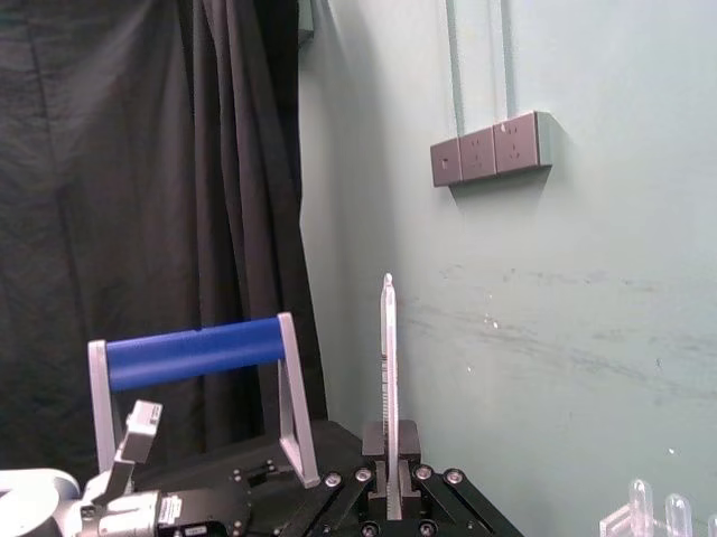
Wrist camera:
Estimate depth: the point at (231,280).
Depth: 121.4 cm.

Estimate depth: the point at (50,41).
Depth: 117.7 cm.

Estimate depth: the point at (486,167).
Depth: 79.3 cm.

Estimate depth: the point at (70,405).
Depth: 124.0 cm.

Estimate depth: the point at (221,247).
Depth: 119.7 cm.

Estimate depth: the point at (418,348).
Depth: 112.0 cm.

